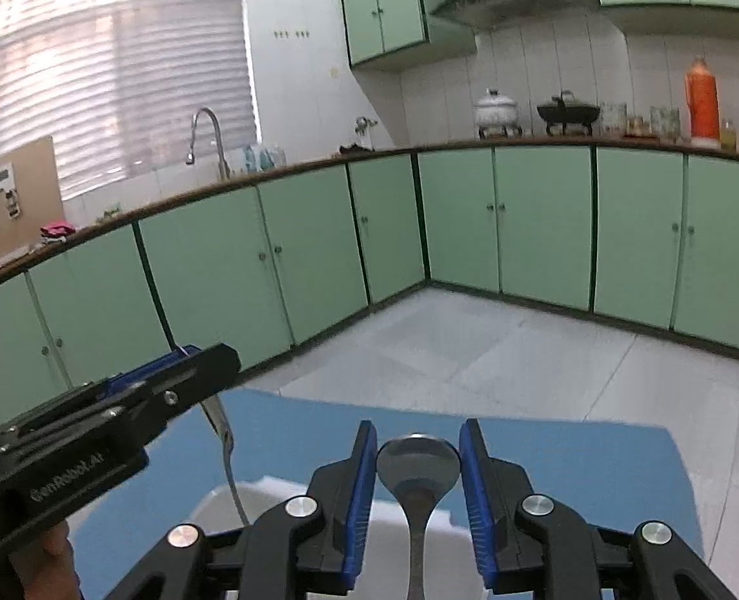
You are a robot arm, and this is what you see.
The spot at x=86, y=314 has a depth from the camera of 109.6 centimetres.
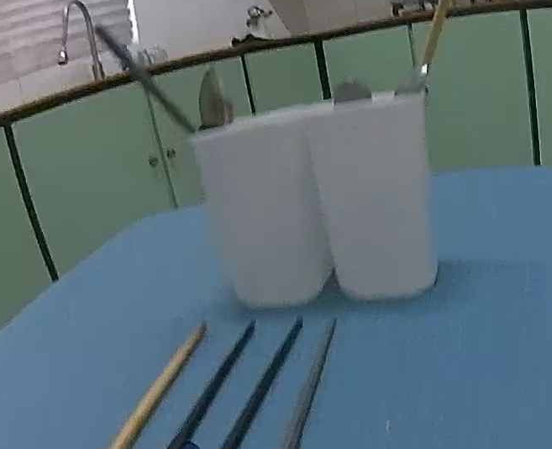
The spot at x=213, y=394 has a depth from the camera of 26.1 centimetres.
